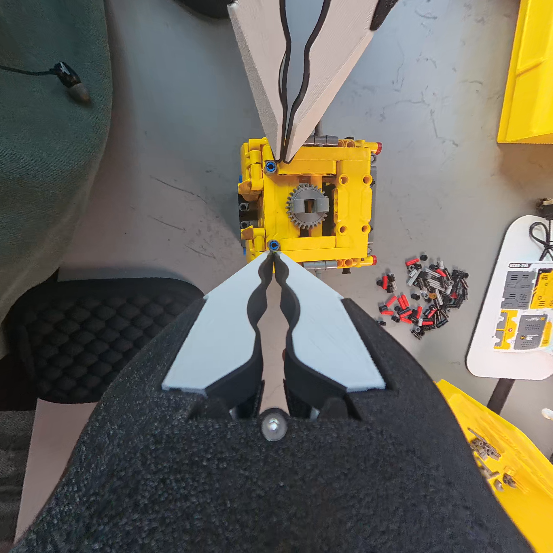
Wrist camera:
Can you tell how far the point at (537, 68) is from the camera?
Answer:
8.6 in
Can you tell how far the point at (86, 130) is from the camera?
Answer:
7.0 in
Can you tell how far the point at (84, 138) is from the camera?
Answer:
6.9 in
Can you tell how far the point at (21, 361) is from the camera?
Answer:
8.7 in
Can you tell how far the point at (451, 87) is from the camera?
Answer:
10.0 in
Can you tell how far the point at (301, 371) is from the camera?
Answer:
2.7 in
Depth estimate for the point at (214, 189), please.
Answer:
9.3 in
Say how far the point at (21, 361) is from the point at (451, 87).
Answer:
20.5 in
